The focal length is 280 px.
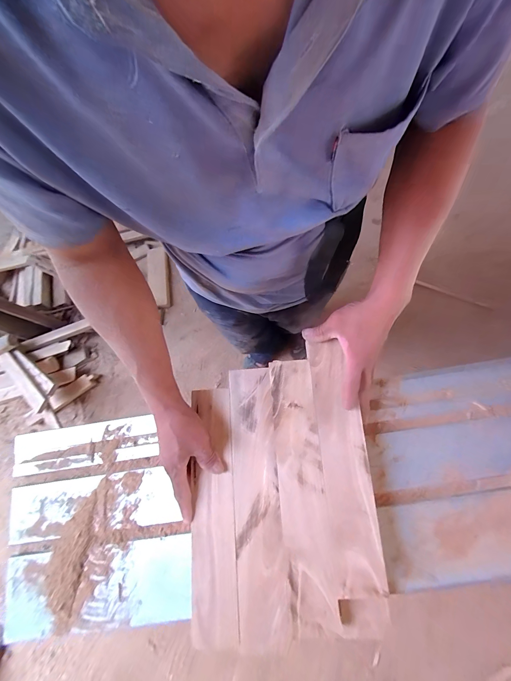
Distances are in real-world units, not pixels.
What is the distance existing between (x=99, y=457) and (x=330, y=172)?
54.3 centimetres

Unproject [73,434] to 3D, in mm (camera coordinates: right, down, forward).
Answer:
(-319, 164, 495)

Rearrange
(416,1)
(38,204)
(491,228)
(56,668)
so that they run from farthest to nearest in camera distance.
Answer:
(491,228) → (56,668) → (38,204) → (416,1)

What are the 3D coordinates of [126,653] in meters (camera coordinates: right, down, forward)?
(-0.500, 1.213, 1.096)

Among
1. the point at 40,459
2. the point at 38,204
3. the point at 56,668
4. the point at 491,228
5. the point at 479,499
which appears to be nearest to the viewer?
the point at 38,204

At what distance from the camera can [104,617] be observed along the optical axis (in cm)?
42.7

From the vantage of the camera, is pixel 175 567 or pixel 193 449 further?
pixel 175 567

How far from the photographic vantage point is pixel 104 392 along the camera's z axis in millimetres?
1337

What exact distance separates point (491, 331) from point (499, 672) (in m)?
1.456

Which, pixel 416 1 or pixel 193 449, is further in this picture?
pixel 193 449

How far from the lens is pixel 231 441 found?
1.380ft

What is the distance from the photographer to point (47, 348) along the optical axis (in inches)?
50.38

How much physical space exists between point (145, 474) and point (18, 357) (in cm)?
104.6

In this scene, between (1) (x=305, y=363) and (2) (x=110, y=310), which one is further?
(1) (x=305, y=363)

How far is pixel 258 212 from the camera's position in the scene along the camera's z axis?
28.1cm

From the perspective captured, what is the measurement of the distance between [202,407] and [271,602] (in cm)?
26.6

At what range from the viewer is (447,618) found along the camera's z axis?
106.7 centimetres

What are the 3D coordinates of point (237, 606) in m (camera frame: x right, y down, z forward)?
(-0.023, 0.343, 0.364)

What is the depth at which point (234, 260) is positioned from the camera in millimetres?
359

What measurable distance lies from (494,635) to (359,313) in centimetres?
148.7

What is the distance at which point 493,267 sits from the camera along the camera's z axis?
1.651 m

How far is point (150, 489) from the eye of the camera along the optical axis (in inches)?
18.52

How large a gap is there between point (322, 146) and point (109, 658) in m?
1.751
